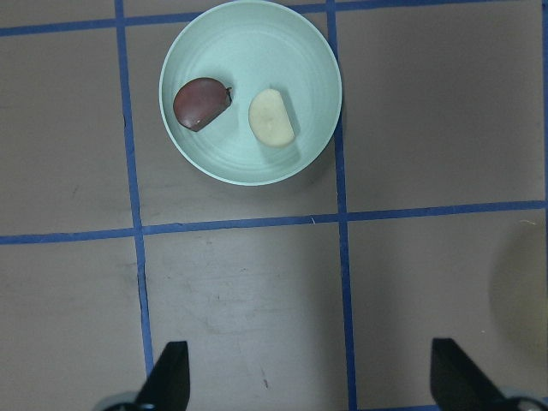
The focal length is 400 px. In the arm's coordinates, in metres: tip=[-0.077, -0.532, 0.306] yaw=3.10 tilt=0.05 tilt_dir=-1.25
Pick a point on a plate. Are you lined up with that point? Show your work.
Plate: at (255, 46)
Going straight down, the gripper lands at: (292, 241)
Gap right in the picture: about -0.040 m
Gap up in the picture: about 0.225 m
Picture right, in the arm's axes = (cos(yaw), sin(yaw)) = (cos(3.10), sin(3.10)) = (-0.999, 0.042)
Picture up, in the arm's axes = (-sin(yaw), cos(yaw)) = (-0.042, -0.999)
Move = gap right * picture right + gap up * picture up = -0.040 * (-0.999, 0.042) + 0.225 * (-0.042, -0.999) = (0.031, -0.226) m
Goal = tip + move = (-0.077, -0.532) + (0.031, -0.226) = (-0.046, -0.758) m
Distance to move = sqrt(0.031^2 + (-0.226)^2) = 0.228 m
Lined up (within 0.02 m)? 0.228 >= 0.02, so no
